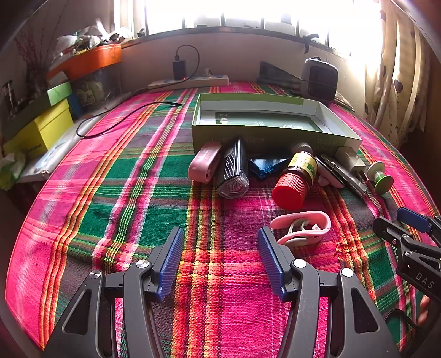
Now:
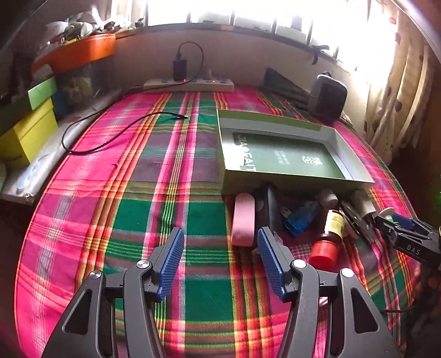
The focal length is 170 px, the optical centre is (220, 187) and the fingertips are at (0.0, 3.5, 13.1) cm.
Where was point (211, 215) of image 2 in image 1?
[183, 163]
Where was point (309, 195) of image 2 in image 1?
[284, 149]
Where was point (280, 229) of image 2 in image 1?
[246, 172]
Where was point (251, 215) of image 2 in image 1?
[212, 155]
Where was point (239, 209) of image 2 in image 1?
[202, 151]
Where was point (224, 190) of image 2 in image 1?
[195, 144]
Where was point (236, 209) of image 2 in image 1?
[199, 152]
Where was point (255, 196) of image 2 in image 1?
[222, 146]
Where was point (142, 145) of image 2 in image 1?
[140, 126]
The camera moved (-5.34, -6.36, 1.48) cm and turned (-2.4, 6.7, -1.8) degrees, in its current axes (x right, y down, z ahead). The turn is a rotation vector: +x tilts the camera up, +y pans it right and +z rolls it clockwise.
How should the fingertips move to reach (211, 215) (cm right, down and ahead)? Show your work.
Match in image 1: (183, 163)
Lens distortion: small
Corrected for the turn = (183, 163) rotated by (2.4, -6.7, 1.8) degrees = (162, 153)
Shift in y = 153 - 215 = -62 px
Pixels from centre = 153 - 187 = -34 px
Depth = (focal length × move down - pixels from centre × move ahead) / shift = (170 × (-6.36) - (-34) × 1.48) / (-62) = (-1081.2 - (-50.32)) / (-62) = -1030.88 / (-62) = 16.6 cm
Right of the camera = (x - centre x) × depth / focal length = (211 - 220) × 16.6 / 170 = -0.9 cm
Down from the camera = (y - centre y) × depth / focal length = (215 - 187) × 16.6 / 170 = 2.7 cm
From the fingertips = (right, down, depth) - fingertips = (-0.9, 2.7, 16.6) - (0.0, 3.5, 13.1) = (-0.9, -0.8, 3.5) cm
Between the fingers? no
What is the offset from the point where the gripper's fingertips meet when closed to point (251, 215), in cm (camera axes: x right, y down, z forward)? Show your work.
Match in image 1: (212, 155)
Lens distortion: small
Corrected for the turn = (212, 155) rotated by (2.4, -6.7, 1.8) degrees = (193, 147)
Shift in y = 147 - 215 = -68 px
Pixels from centre = 147 - 187 = -40 px
Depth = (focal length × move down - pixels from centre × move ahead) / shift = (170 × (-6.36) - (-40) × 1.48) / (-68) = (-1081.2 - (-59.2)) / (-68) = -1022 / (-68) = 15.0 cm
Right of the camera = (x - centre x) × depth / focal length = (251 - 220) × 15.0 / 170 = 2.7 cm
Down from the camera = (y - centre y) × depth / focal length = (215 - 187) × 15.0 / 170 = 2.5 cm
From the fingertips = (right, down, depth) - fingertips = (2.7, 2.5, 15.0) - (0.0, 3.5, 13.1) = (2.7, -1.0, 1.9) cm
Between the fingers? no
